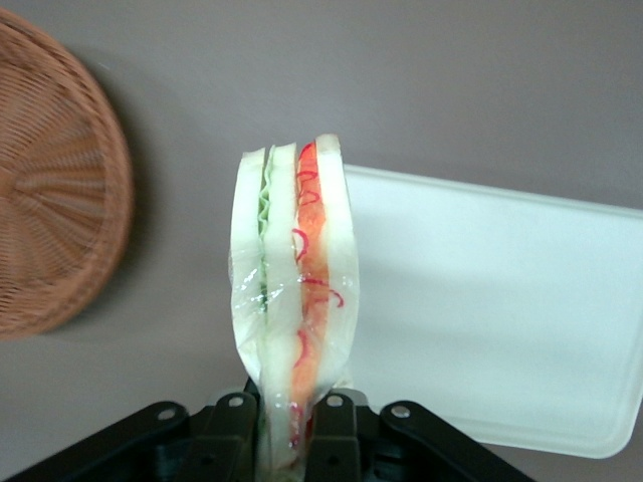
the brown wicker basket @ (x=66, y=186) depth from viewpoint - 15 inches.
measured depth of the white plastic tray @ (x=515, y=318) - 16 inches.
